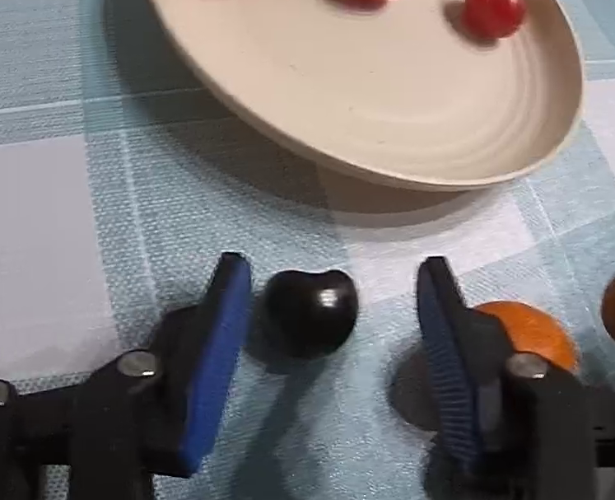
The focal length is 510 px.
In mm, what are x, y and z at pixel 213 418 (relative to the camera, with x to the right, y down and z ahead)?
(-16, 30, 85)

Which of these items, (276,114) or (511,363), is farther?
(276,114)

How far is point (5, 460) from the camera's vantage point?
6.0cm

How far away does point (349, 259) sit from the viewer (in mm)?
160

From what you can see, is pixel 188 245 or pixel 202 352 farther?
pixel 188 245

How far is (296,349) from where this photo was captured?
134mm

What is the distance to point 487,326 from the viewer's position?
0.312 ft

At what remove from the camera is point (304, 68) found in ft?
0.582

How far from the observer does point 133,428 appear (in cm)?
7.0

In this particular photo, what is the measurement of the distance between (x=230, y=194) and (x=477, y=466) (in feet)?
0.365

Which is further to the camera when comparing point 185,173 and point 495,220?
point 495,220

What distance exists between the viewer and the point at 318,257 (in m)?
0.157

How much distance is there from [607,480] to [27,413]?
0.183 metres

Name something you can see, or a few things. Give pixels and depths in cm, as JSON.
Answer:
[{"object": "loose bright orange fruit", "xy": [531, 334], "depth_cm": 12.9}, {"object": "small shiny black round fruit", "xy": [309, 311], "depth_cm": 12.9}, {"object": "wide cream plate", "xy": [265, 64], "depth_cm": 17.3}]

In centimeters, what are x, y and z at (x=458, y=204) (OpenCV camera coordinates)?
(5.5, -1.6, 18.0)

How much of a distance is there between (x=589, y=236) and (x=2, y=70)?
238 millimetres

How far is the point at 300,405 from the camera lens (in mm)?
140

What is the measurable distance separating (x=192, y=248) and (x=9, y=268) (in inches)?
2.18
